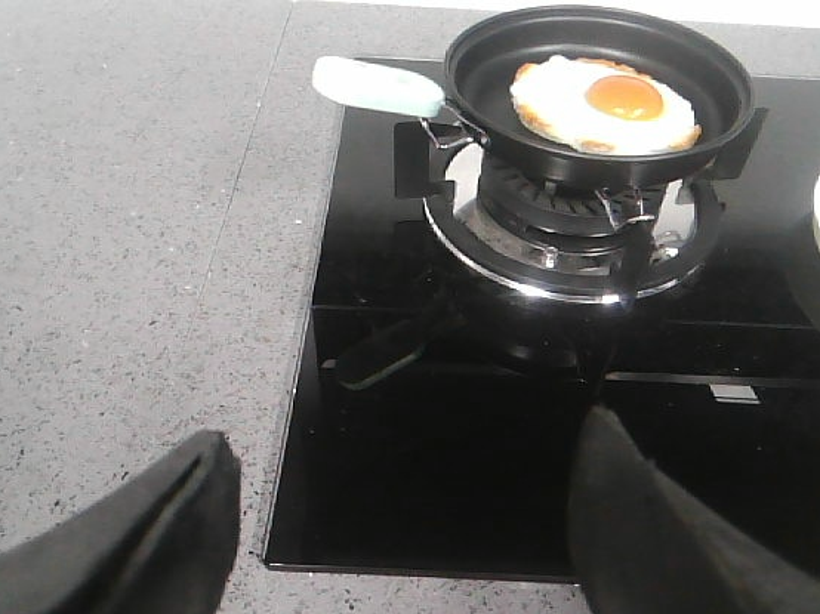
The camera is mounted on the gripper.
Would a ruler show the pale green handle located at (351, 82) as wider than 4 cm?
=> no
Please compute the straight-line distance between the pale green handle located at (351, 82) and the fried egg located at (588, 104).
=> 14 cm
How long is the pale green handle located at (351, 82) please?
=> 6 cm
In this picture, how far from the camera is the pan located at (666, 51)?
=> 43 cm
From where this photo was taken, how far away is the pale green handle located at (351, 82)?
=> 33 cm
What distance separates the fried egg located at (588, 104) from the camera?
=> 40 cm
